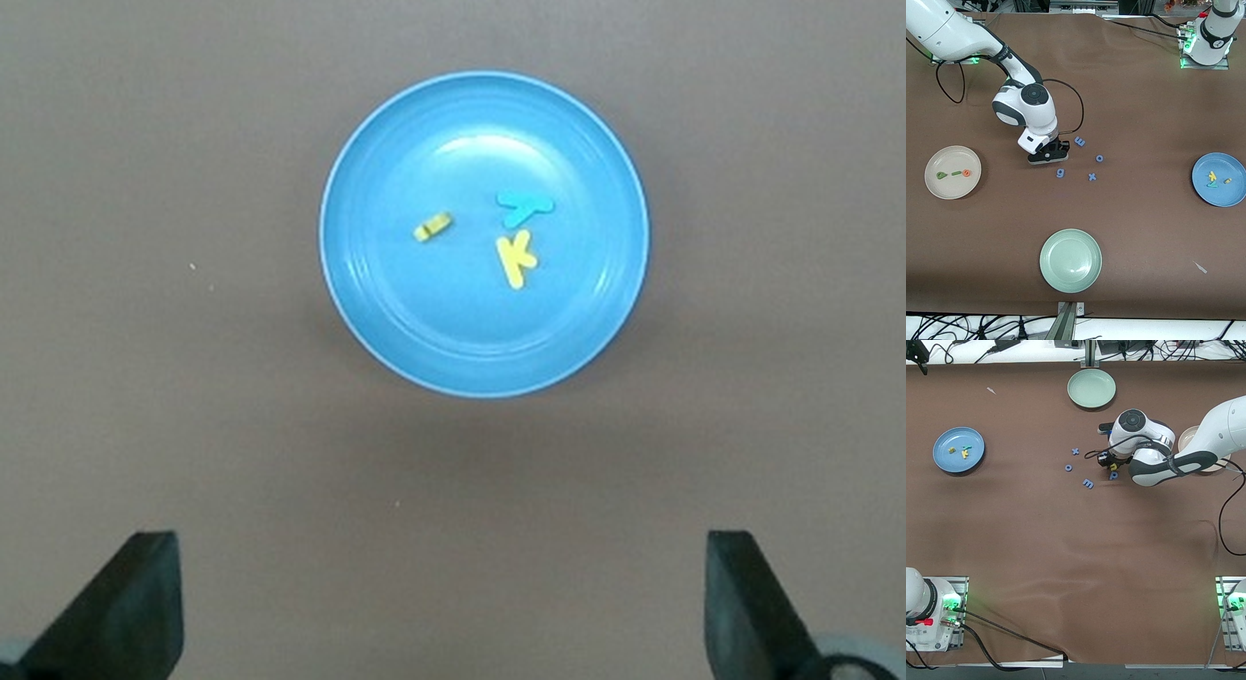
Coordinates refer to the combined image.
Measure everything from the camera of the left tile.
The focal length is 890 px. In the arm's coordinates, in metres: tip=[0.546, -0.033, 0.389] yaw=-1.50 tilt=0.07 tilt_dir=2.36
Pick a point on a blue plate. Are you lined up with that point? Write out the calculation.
Blue plate: pixel (448, 321)
Spot straight below the gripper: (517, 232)
Gap right in the image ≈ -0.044 m
Gap up in the image ≈ -0.054 m
Image right, in the arm's axes = (cos(yaw), sin(yaw)) = (cos(-1.50), sin(-1.50)) = (0.071, -0.997)
Image up, in the arm's axes = (-sin(yaw), cos(yaw)) = (0.997, 0.071)
Move = gap right × image right + gap up × image up = -0.044 × (0.071, -0.997) + (-0.054) × (0.997, 0.071) = (-0.057, 0.040) m
Goal = tip + move = (0.546, -0.033) + (-0.057, 0.040) = (0.489, 0.007) m
Distance to move = √((-0.057)² + 0.040²) = 0.070 m
Lined up (within 0.02 m)? 0.070 ≥ 0.02, so no
